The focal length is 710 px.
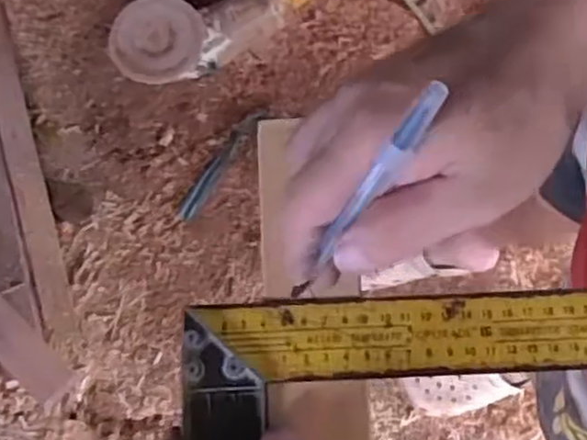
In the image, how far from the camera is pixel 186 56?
4.205 feet

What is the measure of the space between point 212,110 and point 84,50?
29.4cm

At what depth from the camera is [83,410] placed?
1.266 metres

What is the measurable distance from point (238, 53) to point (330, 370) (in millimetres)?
1145

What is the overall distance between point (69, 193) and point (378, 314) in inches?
44.90

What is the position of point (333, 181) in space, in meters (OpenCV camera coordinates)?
(0.016, -0.015, 0.287)

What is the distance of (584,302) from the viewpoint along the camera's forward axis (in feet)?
1.146

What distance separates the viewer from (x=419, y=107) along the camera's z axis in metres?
0.244

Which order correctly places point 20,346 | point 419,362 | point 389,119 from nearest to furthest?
point 389,119 → point 419,362 → point 20,346

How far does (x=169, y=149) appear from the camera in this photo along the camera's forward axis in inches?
54.59

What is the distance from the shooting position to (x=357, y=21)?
1.431m

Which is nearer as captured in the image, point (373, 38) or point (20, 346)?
point (20, 346)

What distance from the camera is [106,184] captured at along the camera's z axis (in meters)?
1.389

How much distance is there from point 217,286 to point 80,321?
0.854ft

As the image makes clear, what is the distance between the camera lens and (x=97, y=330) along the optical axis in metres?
1.306

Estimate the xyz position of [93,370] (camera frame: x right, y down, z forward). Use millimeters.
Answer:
(-360, 271, 1279)

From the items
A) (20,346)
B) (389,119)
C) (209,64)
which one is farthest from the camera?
(209,64)

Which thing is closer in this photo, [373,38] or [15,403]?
[15,403]

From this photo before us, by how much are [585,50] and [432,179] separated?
7.8 centimetres

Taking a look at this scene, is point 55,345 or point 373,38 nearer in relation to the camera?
point 55,345

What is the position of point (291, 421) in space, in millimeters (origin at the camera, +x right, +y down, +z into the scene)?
(-1, 94, 332)

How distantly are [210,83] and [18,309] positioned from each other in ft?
1.835

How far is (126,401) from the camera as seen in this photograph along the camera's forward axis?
49.78 inches
